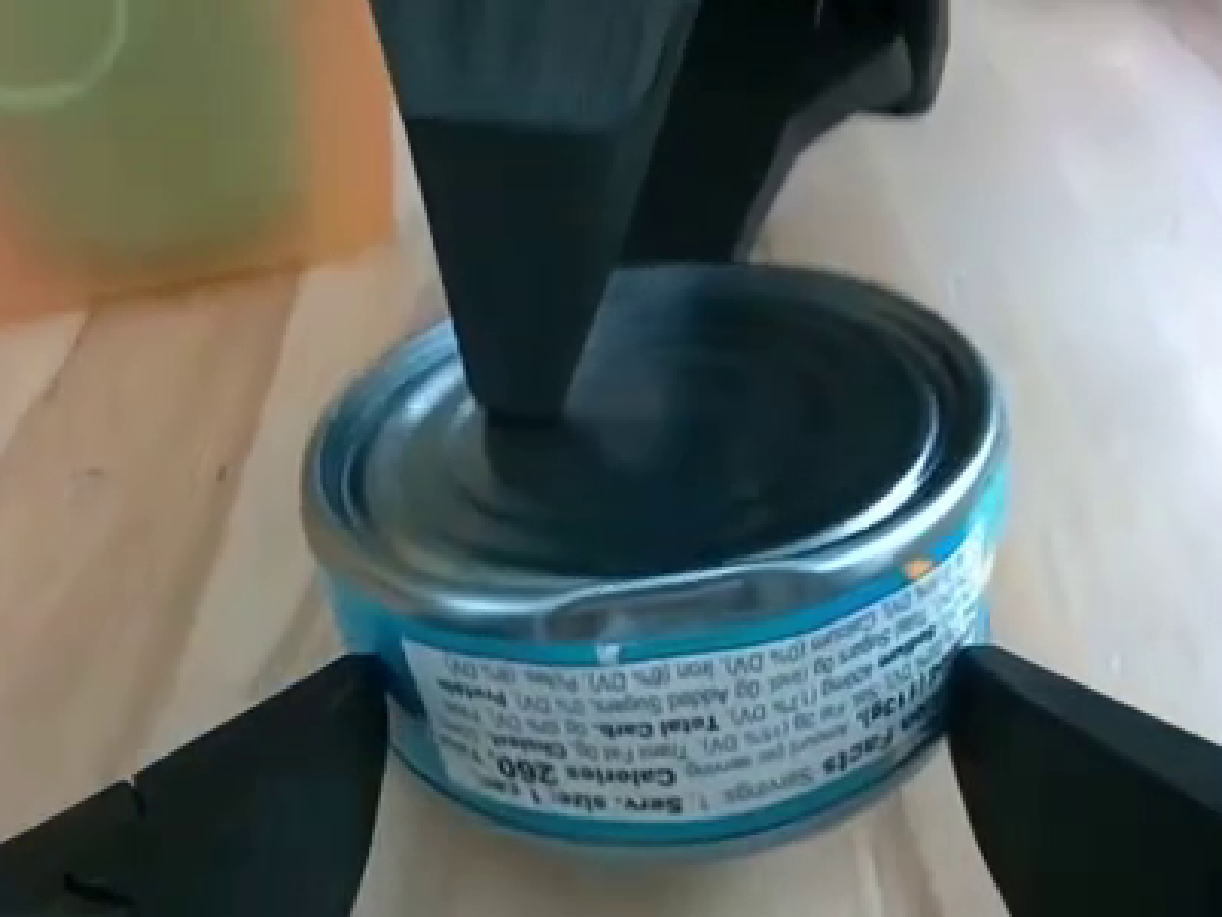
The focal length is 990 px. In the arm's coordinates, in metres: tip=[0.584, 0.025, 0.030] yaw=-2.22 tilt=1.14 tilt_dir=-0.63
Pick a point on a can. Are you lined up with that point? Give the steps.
Can: at (656, 586)
Where the gripper would land if it went straight down: (690, 703)
Offset right in the picture: about -0.004 m
Offset up in the picture: about -0.002 m
Picture right, in the arm's axes = (cos(yaw), sin(yaw)) = (cos(-2.22), sin(-2.22)) = (-0.605, -0.797)
Picture up, in the arm's axes = (-sin(yaw), cos(yaw)) = (0.797, -0.605)
Move = offset right * picture right + offset up * picture up = -0.004 * (-0.605, -0.797) + (-0.002) * (0.797, -0.605) = (0.001, 0.004) m
New position = tip + move = (0.584, 0.025) + (0.001, 0.004) = (0.585, 0.029) m
Distance to move = sqrt(0.001^2 + 0.004^2) = 0.004 m
Lined up (within 0.02 m)? 0.004 < 0.02, so yes
